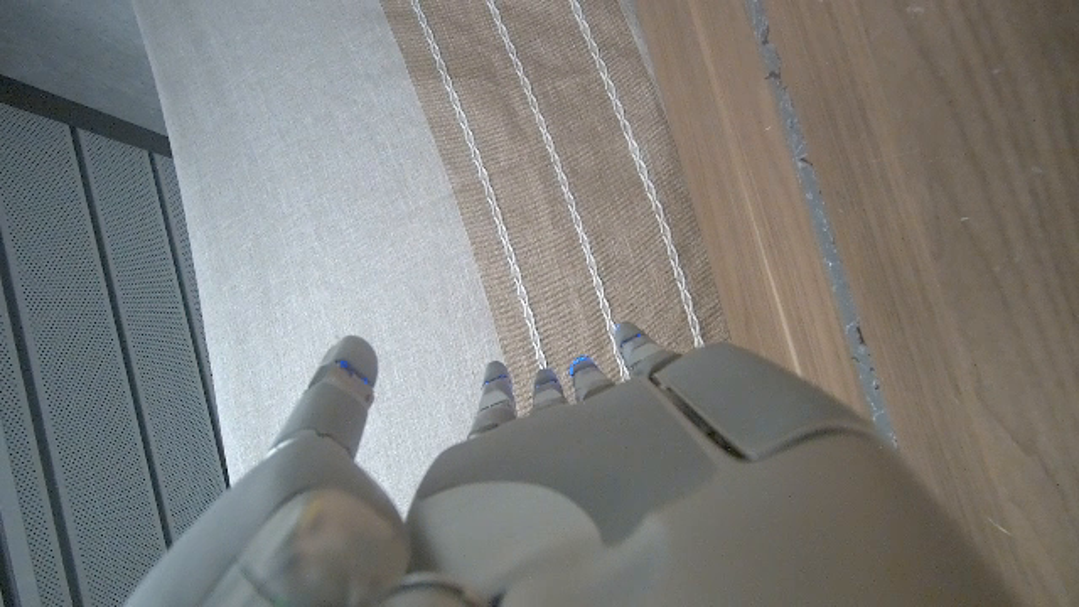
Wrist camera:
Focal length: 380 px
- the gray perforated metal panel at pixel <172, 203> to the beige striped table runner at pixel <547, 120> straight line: 145.3 cm
